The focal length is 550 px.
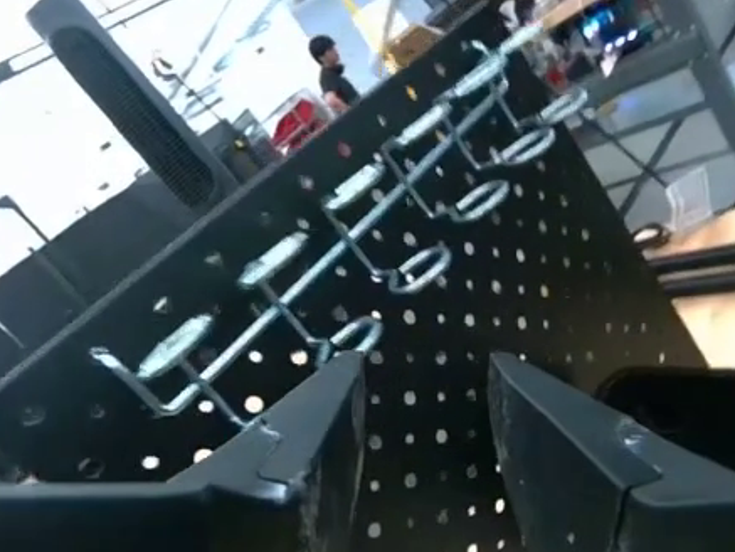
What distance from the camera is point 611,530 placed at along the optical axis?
0.205ft

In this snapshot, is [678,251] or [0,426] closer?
[0,426]

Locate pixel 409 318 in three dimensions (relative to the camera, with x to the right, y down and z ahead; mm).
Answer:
(19, 19, 242)

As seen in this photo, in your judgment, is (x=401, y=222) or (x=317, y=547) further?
(x=401, y=222)

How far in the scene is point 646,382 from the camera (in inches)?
11.05

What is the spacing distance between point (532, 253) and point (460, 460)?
0.362 ft

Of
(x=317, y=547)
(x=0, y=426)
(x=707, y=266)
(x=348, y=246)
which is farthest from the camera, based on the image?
(x=707, y=266)

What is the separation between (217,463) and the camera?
62 millimetres

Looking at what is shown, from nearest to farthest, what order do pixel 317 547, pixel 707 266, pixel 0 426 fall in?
pixel 317 547, pixel 0 426, pixel 707 266

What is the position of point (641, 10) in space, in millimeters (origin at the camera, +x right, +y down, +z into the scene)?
(935, -903, 1820)

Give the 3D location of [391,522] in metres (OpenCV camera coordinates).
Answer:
(0.010, 0.103, 0.225)

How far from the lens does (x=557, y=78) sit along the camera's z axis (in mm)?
2174

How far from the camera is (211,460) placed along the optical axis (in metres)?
0.063

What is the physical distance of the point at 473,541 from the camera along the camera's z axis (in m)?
0.242

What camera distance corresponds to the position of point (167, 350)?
191 millimetres

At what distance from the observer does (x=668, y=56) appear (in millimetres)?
1796

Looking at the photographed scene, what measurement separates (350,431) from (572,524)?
0.111ft

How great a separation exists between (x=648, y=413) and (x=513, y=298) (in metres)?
0.100

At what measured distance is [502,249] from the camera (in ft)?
0.889

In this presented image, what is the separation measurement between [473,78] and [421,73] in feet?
0.089

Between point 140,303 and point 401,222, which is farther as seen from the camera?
point 401,222

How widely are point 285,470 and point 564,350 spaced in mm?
250

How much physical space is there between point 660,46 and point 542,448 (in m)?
2.136
